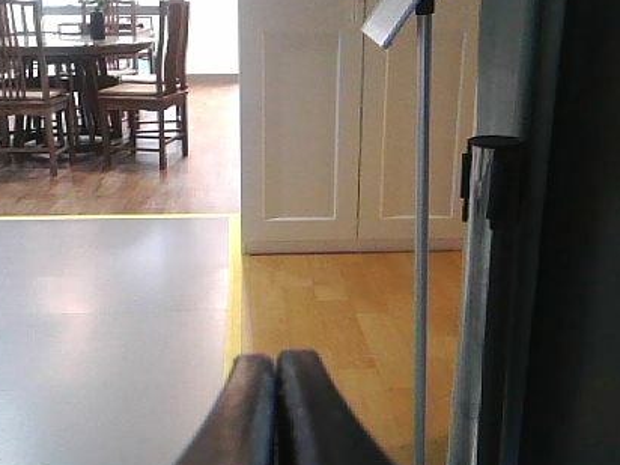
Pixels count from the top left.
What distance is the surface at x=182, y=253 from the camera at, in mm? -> 2808mm.
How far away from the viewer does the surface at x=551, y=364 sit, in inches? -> 39.2in.
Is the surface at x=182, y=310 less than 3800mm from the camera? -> Yes.
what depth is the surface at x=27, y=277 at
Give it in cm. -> 259.8cm.
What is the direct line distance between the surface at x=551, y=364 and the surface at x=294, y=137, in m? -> 1.788m.
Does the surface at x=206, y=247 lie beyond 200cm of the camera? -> Yes.
